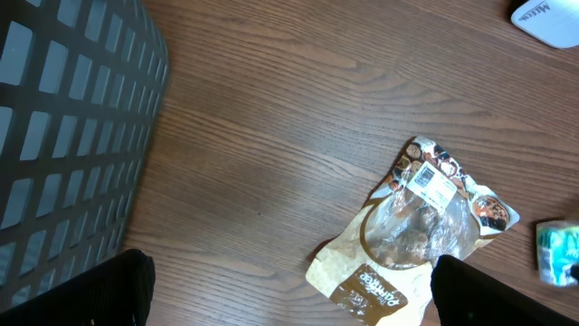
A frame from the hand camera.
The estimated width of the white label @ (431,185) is 1.9 inches.
